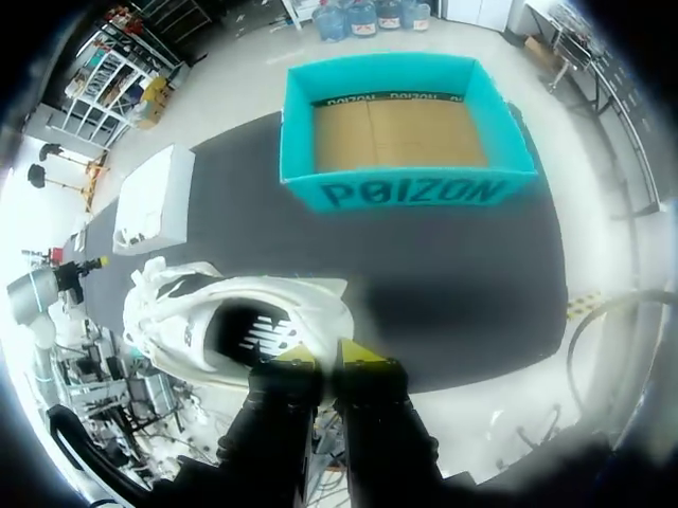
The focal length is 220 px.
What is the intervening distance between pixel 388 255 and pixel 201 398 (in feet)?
6.502

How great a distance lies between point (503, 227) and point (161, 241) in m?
0.853

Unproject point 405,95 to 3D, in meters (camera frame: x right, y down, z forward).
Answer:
(0.174, -0.382, 0.409)

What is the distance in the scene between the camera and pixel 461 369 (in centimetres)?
36.2

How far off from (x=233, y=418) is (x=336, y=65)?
6.896ft

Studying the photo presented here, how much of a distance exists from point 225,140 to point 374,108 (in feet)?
1.403

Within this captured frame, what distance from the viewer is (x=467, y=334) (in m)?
0.367

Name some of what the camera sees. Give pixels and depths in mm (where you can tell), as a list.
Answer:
- shoe (212, 307)
- box (408, 193): 349 mm

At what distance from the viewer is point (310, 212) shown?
1.510 ft

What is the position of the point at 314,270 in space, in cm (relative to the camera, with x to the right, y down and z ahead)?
(-3.6, 2.7, 44.8)

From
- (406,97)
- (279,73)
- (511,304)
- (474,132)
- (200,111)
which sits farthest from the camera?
(200,111)

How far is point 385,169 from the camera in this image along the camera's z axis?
275 mm

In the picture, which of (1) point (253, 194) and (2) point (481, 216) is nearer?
(2) point (481, 216)

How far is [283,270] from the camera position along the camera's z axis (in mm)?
463

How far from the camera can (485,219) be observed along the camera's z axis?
0.375 metres

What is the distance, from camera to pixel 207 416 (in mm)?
1378

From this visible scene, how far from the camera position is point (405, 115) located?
1.371ft
